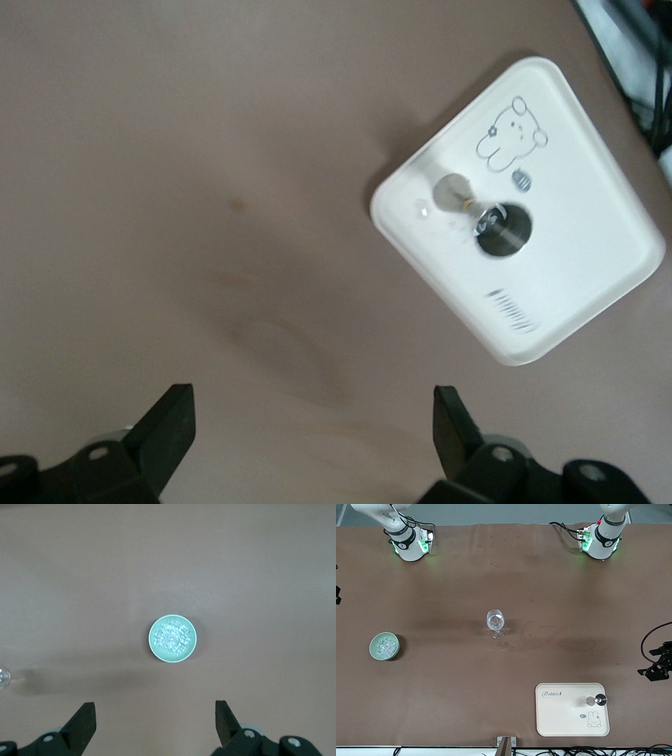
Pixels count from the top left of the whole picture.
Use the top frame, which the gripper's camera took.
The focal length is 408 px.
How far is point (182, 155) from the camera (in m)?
0.378
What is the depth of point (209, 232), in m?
0.411
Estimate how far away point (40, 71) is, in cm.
33.8
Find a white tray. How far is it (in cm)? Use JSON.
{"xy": [588, 264], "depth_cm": 47.5}
